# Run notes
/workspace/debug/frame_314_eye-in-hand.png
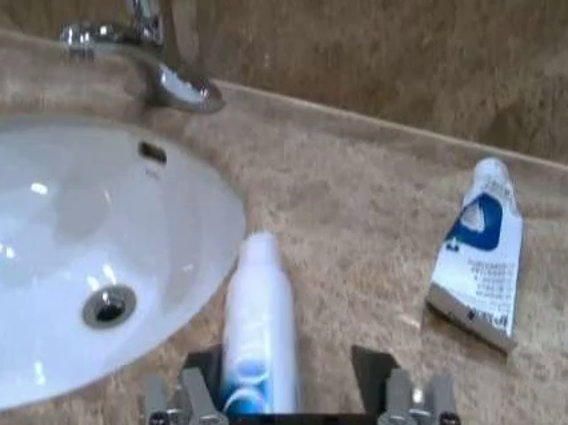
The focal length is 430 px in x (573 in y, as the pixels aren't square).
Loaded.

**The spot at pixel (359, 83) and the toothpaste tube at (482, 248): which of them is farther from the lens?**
The spot at pixel (359, 83).

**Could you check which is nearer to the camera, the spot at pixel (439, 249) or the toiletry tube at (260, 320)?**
The toiletry tube at (260, 320).

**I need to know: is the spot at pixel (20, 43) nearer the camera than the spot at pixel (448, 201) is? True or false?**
False.

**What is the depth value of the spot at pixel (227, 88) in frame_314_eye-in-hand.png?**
55.9 cm.

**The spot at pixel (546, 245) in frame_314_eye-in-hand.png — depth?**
31.9 cm.

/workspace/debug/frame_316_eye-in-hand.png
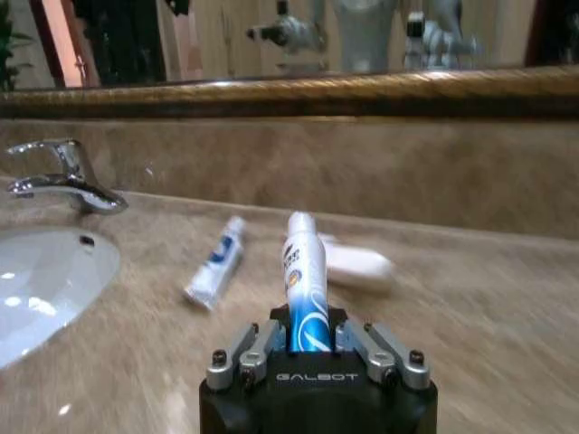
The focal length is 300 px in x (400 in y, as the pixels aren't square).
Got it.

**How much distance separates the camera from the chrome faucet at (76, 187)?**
57.7 cm.

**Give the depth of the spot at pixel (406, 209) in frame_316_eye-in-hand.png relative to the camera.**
45.4 cm.

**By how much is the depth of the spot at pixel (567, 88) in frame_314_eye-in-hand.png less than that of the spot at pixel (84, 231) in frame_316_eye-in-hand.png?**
18.0 cm.

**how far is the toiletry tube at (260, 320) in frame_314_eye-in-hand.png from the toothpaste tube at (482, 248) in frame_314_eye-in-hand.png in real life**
17.0 cm.

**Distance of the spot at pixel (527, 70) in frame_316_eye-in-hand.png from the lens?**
34.5 cm.

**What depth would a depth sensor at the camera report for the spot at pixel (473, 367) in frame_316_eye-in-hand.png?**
27.7 cm.

